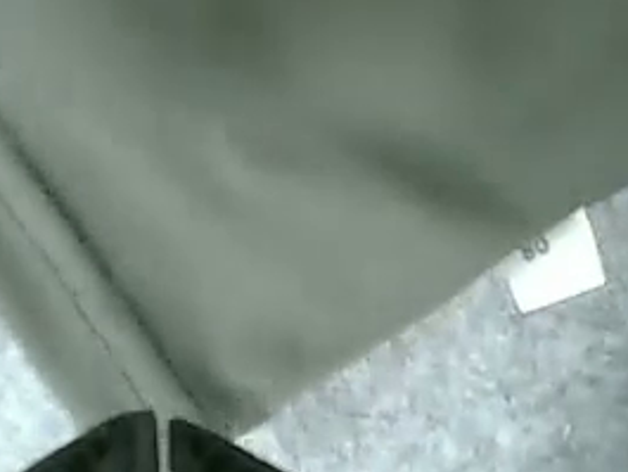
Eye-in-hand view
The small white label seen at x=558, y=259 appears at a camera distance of 19.5 cm.
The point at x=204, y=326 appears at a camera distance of 17.8 cm.
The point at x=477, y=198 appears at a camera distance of 18.0 cm.
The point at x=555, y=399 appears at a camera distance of 20.6 cm.
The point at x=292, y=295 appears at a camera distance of 18.1 cm.
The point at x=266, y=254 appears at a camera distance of 17.6 cm.
